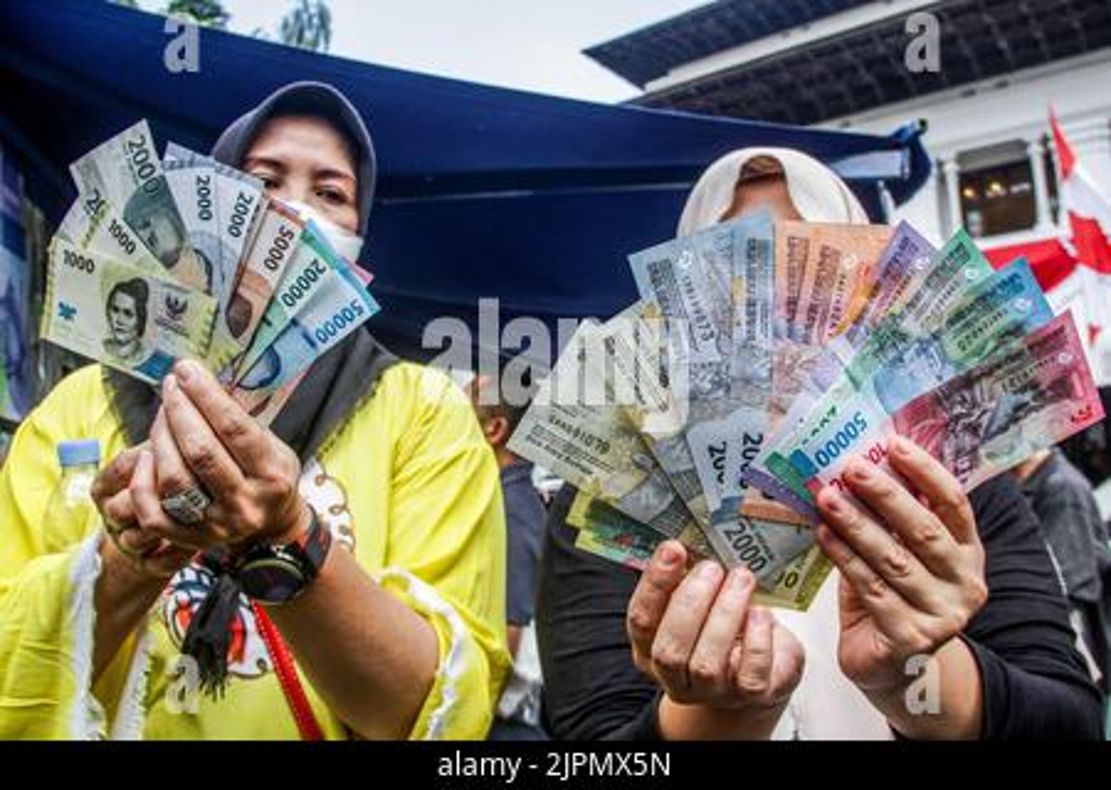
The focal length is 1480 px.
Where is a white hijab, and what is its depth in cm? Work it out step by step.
Location: (813, 628)
Edges: (764, 149), (833, 736)
Span in the image = sqrt((833 - 764)^2 + (736 - 149)^2) = 591 px
Physical span: about 52.6 cm
Depth = focal length * physical span / span in the image = 1480 * 52.6 / 591 = 131.7 cm
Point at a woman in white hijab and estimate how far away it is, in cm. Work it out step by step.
Location: (857, 613)
Edges: (551, 534), (1075, 652)
Span in the image = sqrt((1075 - 551)^2 + (652 - 534)^2) = 537 px
Physical span: about 41.6 cm
Depth = focal length * physical span / span in the image = 1480 * 41.6 / 537 = 114.7 cm
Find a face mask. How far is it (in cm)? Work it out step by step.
Location: (332, 233)
Edges: (287, 203), (359, 253)
Span in the image = sqrt((359 - 287)^2 + (253 - 203)^2) = 88 px
Physical span: about 7.8 cm
Depth = focal length * physical span / span in the image = 1480 * 7.8 / 88 = 131.2 cm
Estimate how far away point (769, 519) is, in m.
1.116
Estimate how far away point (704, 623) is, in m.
1.083
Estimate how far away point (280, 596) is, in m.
1.132
